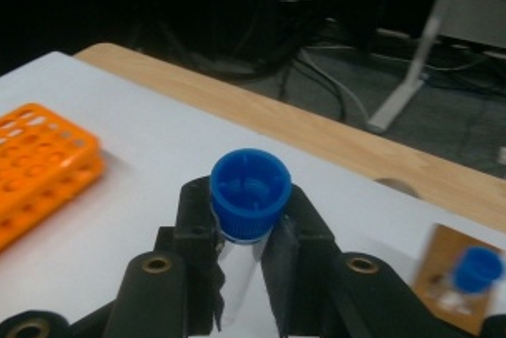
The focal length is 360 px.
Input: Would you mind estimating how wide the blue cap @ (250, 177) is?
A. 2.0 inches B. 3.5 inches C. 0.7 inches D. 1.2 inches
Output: C
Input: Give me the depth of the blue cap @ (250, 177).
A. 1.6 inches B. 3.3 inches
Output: B
